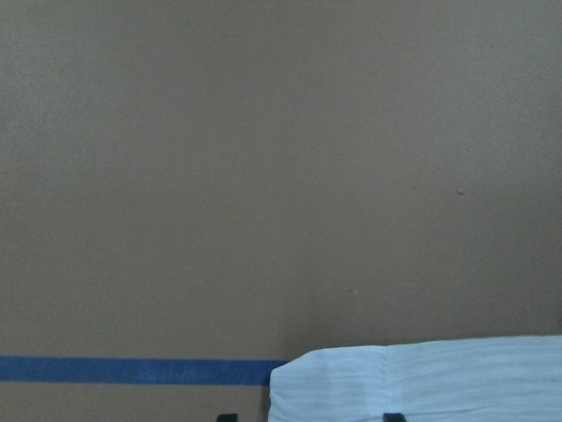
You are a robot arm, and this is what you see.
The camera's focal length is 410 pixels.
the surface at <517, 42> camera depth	21.5 centimeters
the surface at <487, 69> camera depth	21.1 centimeters
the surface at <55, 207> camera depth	19.1 centimeters
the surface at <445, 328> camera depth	17.5 centimeters
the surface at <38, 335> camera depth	17.5 centimeters
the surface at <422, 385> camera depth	16.4 centimeters
